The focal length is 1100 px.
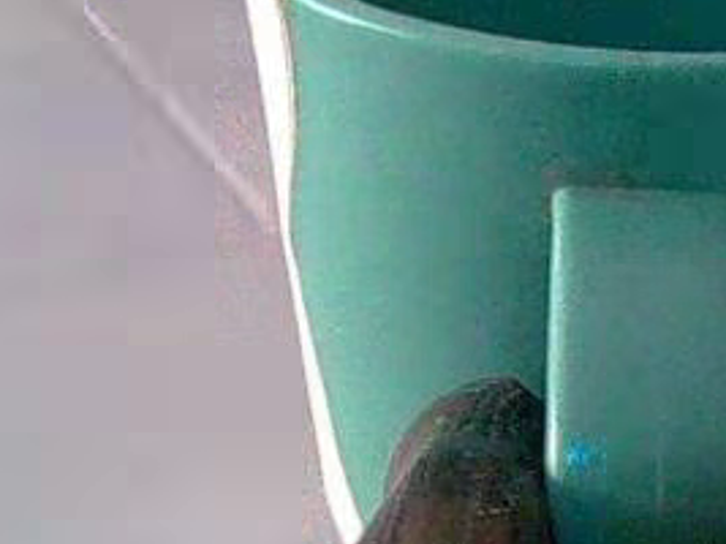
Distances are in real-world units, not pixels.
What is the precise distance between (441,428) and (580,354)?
1.3cm

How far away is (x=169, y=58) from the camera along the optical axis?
42.4cm

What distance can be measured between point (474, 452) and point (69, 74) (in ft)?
1.157

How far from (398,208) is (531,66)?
0.071 ft

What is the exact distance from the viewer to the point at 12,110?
1.216 ft

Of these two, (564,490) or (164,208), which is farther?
(164,208)

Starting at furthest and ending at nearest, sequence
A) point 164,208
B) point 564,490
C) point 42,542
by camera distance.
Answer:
1. point 164,208
2. point 42,542
3. point 564,490

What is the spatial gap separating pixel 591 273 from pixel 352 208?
32mm

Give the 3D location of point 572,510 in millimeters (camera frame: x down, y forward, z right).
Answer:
(16, 70, 14)

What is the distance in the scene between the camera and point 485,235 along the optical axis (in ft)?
0.317

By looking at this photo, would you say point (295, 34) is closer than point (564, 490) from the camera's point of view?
No

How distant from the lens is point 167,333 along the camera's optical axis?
25.9 centimetres

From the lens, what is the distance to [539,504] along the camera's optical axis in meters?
0.071

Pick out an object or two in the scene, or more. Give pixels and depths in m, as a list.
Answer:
- teal mug (645, 202): 0.086 m

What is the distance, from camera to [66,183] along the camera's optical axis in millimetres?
324

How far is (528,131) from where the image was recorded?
0.291ft

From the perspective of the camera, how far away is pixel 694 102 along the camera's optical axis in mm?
83

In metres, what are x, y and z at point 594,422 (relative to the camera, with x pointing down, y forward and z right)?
(0.010, 0.071, 0.015)
